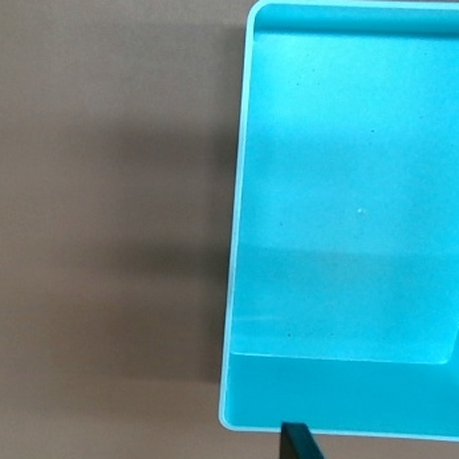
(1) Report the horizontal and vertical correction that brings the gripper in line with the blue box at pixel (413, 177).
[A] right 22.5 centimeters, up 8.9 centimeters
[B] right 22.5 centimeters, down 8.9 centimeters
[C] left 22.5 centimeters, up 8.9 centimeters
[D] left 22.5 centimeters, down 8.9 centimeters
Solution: A
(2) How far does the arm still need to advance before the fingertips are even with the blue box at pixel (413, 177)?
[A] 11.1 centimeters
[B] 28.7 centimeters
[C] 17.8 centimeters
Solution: B
